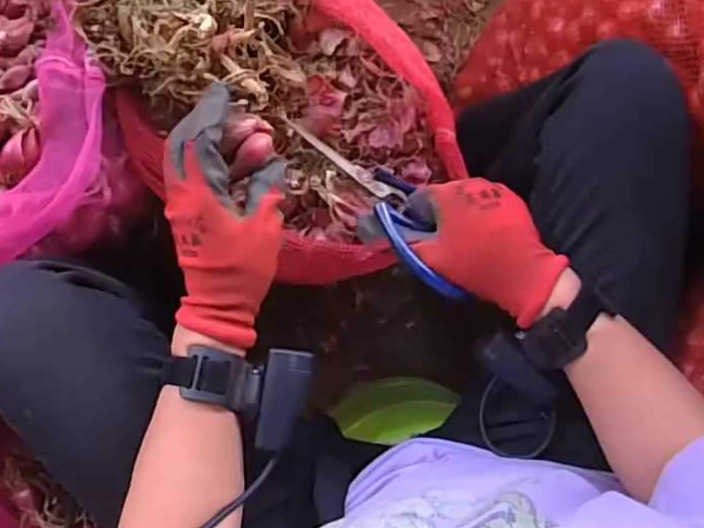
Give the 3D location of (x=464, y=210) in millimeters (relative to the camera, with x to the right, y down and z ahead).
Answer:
(78, -35, 421)

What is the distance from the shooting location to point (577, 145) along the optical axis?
1.534 feet

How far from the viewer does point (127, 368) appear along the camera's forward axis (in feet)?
1.29

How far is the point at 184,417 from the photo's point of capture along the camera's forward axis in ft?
1.25

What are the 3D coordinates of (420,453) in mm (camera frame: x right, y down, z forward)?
(57, 144, 457)

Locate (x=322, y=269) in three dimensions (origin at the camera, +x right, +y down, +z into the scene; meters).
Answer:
(-0.026, 0.005, 0.553)

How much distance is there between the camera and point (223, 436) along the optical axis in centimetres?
39.2

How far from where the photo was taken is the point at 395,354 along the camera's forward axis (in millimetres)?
926

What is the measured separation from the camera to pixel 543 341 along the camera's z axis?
0.41 metres

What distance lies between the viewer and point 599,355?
0.39 metres

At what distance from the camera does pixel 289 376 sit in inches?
15.98

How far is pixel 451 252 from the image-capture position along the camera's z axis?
0.42 m

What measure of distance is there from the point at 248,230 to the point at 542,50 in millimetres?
488

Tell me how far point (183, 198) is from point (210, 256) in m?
0.04
